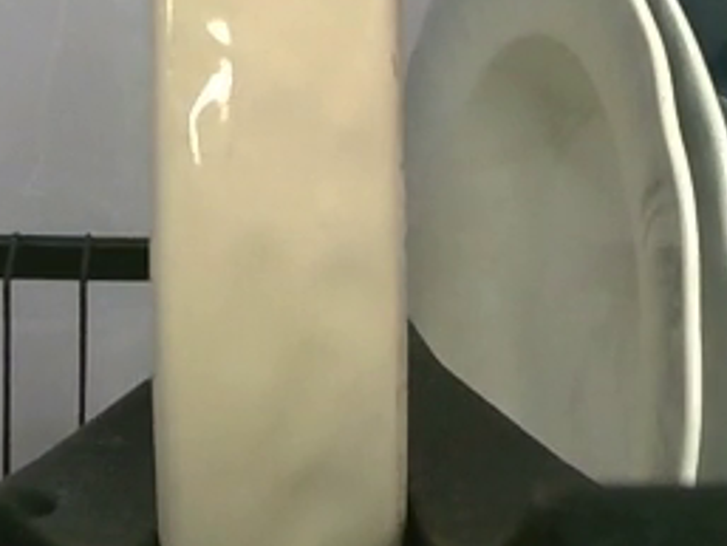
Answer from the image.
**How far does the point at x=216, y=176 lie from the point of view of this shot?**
6.5 cm.

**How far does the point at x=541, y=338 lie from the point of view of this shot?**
29.9 cm.

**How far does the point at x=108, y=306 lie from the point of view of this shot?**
56.2 cm.

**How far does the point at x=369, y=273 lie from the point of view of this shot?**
6.8 cm.

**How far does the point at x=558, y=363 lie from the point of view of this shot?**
29.0 cm.

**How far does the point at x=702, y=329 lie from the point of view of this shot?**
16.9 cm.

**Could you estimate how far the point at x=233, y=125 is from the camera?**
6.6 cm.

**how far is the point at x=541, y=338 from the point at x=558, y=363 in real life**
1.1 cm.

